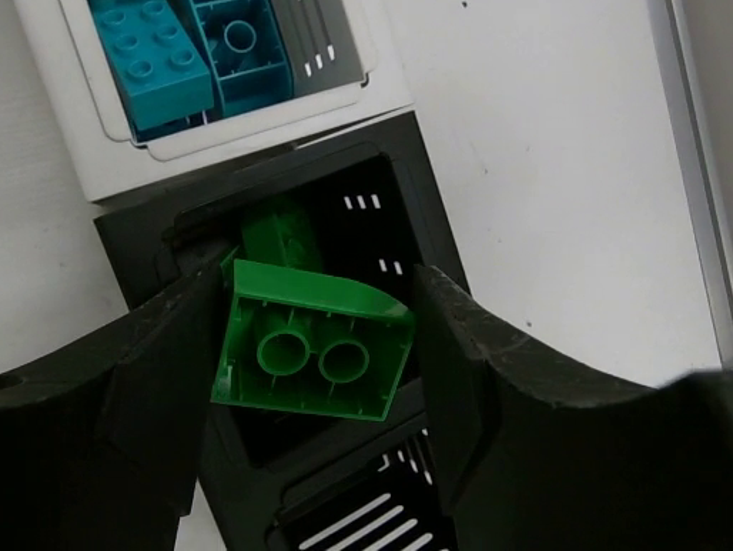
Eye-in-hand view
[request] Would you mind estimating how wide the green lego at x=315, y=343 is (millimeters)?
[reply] roughly 45 mm
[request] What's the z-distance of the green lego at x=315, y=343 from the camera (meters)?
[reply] Maybe 0.14 m.
